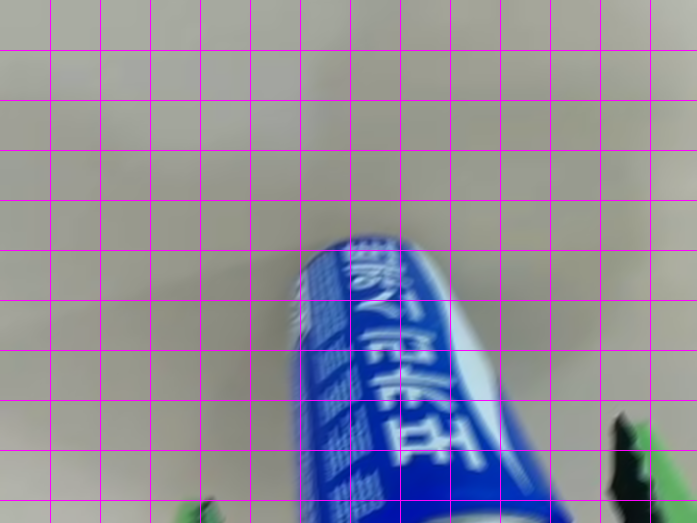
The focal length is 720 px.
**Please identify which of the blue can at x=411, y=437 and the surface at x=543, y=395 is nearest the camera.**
the blue can at x=411, y=437

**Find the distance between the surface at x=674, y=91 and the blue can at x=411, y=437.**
roughly 6.2 in

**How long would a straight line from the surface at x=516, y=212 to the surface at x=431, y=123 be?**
roughly 1.6 in

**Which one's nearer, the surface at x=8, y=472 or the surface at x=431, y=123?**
the surface at x=431, y=123

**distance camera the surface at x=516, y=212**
roughly 8.8 in

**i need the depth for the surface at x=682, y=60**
roughly 8.2 in

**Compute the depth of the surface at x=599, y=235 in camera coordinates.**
roughly 9.0 in

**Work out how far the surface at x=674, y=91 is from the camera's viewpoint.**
roughly 8.3 in

